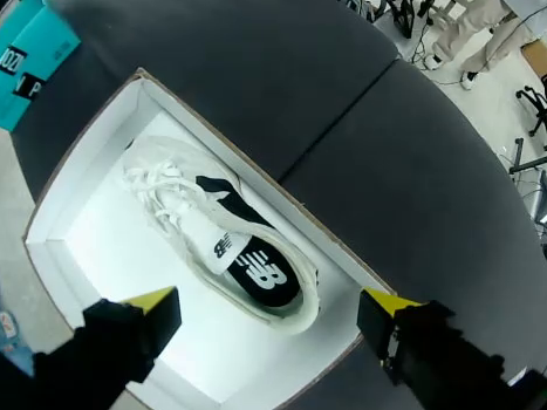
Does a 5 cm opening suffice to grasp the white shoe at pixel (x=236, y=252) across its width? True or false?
False.
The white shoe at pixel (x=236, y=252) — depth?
About 22.5 cm.
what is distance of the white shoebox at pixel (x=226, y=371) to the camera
About 28.9 cm.
